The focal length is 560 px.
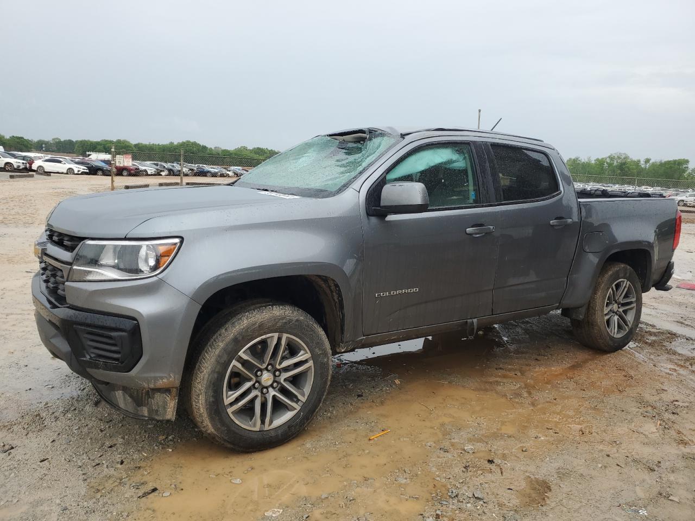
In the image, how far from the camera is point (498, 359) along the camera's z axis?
4.95 metres

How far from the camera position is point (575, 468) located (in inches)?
122

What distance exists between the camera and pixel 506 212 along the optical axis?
4004 millimetres

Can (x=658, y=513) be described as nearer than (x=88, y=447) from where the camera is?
Yes

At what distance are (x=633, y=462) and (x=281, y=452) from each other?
2.01 m

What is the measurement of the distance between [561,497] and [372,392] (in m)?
1.59

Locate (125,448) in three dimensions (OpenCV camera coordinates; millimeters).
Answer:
(-1272, 1079, 3197)

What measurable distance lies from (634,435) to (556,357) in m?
1.54

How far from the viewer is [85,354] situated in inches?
111

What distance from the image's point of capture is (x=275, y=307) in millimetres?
3088

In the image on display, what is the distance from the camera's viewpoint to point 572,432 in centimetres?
355

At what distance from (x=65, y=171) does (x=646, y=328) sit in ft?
150

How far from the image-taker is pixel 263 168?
14.4ft

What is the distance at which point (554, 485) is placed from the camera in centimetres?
292

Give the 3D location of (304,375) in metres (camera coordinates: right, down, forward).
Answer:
(-0.25, 0.67, 3.26)

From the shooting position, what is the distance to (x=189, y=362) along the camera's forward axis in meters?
2.99

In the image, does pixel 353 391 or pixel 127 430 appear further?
pixel 353 391

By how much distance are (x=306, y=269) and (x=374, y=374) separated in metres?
1.70

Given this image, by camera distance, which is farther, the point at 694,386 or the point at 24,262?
the point at 24,262

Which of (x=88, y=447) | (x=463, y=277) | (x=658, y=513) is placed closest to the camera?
(x=658, y=513)

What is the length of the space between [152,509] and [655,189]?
39.4 meters

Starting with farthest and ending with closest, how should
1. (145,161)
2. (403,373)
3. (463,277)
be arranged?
(145,161)
(403,373)
(463,277)

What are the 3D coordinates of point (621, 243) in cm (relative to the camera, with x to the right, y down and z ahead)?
(234, -15, 476)
